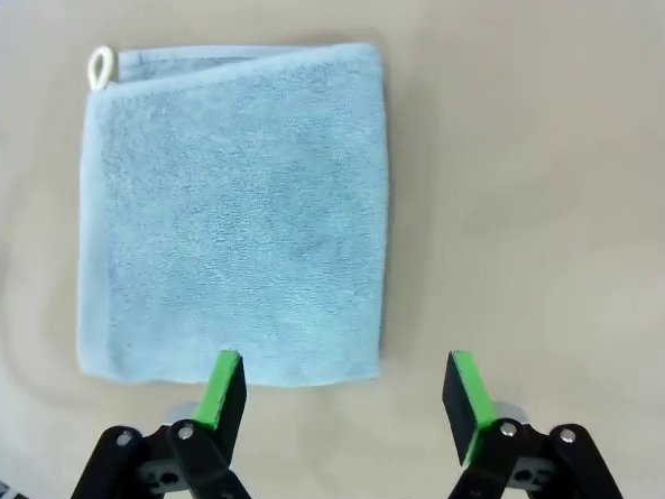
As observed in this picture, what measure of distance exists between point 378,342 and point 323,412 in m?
0.07

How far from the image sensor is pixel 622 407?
0.22 metres

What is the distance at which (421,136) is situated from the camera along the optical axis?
0.644ft

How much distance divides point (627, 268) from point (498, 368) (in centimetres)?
10.0

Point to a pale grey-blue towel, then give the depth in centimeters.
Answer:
(233,209), 21.4 centimeters

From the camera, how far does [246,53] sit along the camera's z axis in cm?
19.6

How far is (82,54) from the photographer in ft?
0.68

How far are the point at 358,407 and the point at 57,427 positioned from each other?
316 mm

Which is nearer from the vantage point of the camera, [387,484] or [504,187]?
[504,187]

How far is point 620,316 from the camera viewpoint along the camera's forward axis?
0.20 m

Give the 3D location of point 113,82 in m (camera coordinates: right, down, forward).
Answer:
(-0.134, -0.102, 0.209)

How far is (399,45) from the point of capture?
18.5 centimetres

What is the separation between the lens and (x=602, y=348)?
0.21m

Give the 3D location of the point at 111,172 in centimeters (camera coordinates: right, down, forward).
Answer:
(-13.4, -4.7, 21.8)

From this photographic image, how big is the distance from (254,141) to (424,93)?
3.54 inches

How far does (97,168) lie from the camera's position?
0.717 feet

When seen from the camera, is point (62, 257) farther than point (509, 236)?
Yes

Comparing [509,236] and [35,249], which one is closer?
[509,236]
